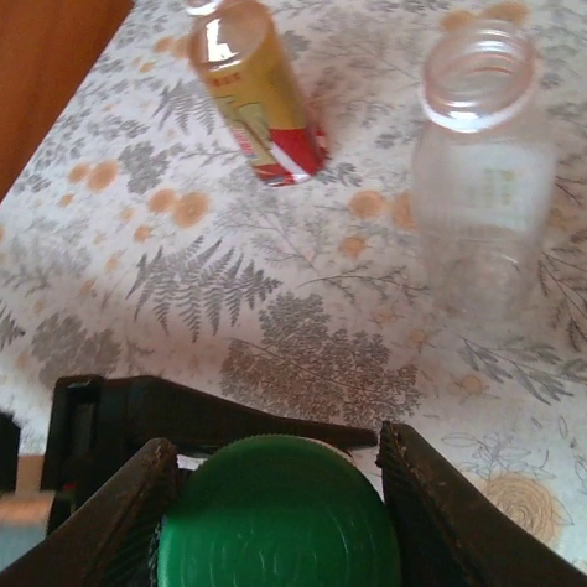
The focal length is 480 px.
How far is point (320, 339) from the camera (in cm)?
36.6
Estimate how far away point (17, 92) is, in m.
0.66
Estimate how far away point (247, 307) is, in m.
0.40
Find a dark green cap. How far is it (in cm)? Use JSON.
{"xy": [276, 519], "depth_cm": 8.0}
